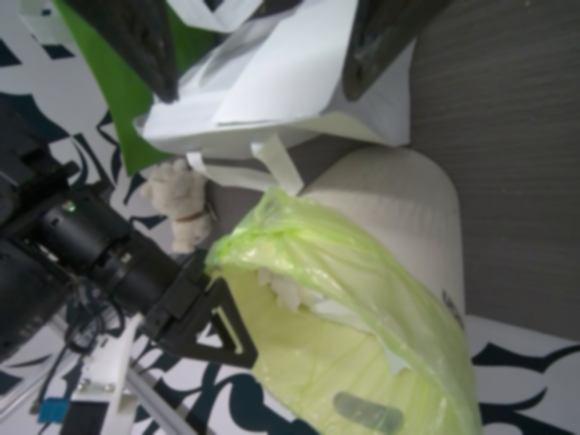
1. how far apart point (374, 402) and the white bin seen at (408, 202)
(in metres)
approximately 0.236 m
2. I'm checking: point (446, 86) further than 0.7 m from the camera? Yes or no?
no
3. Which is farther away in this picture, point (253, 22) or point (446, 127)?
point (446, 127)
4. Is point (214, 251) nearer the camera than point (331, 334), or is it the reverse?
point (214, 251)
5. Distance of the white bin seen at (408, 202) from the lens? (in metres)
approximately 0.247 m
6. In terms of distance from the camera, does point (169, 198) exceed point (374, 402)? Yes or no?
yes
